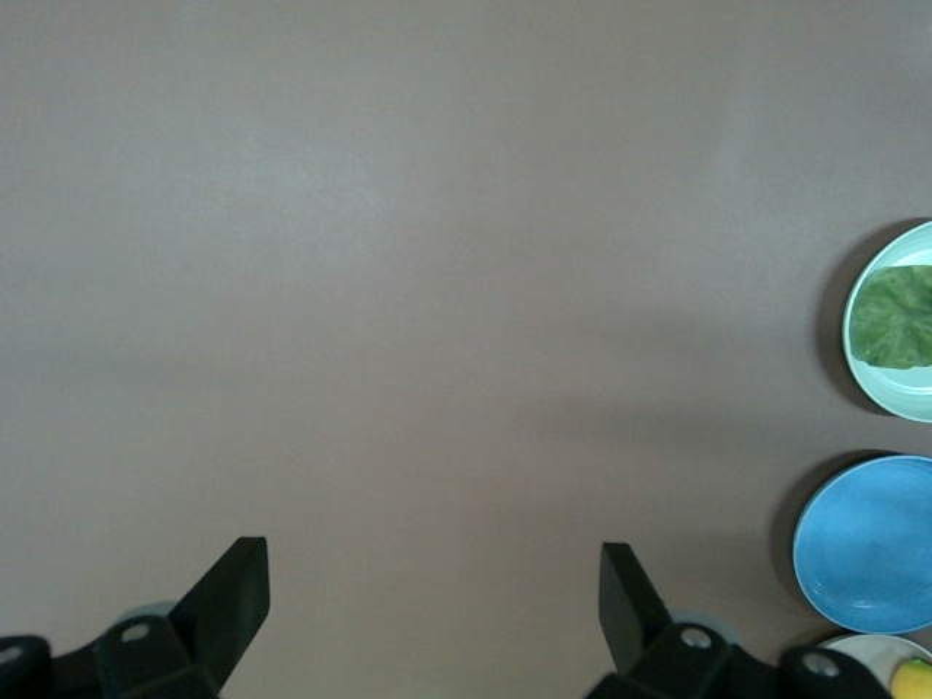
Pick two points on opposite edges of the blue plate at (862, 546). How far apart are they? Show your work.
Physical size ~ 18.2 cm
Edge pixels: (862, 463), (862, 631)
Size in pixels = 631 - 463 = 168 px
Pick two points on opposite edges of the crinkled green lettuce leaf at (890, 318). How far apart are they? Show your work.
Physical size ~ 9.8 cm
Edge pixels: (890, 268), (890, 367)
Size in pixels = 367 - 268 = 99 px
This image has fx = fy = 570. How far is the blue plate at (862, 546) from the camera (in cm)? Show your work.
Depth = focal length * physical size / size in pixels = 570 * 18.2 / 168 = 61.8 cm
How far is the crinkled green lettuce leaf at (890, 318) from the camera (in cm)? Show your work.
Depth = focal length * physical size / size in pixels = 570 * 9.8 / 99 = 56.4 cm
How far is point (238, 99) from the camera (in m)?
0.53
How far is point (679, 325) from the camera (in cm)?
56.1
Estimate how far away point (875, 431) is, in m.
0.57
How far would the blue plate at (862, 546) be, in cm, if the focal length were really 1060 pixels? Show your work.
Depth = focal length * physical size / size in pixels = 1060 * 18.2 / 168 = 114.8 cm
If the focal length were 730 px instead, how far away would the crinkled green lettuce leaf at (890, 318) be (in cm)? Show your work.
Depth = focal length * physical size / size in pixels = 730 * 9.8 / 99 = 72.3 cm
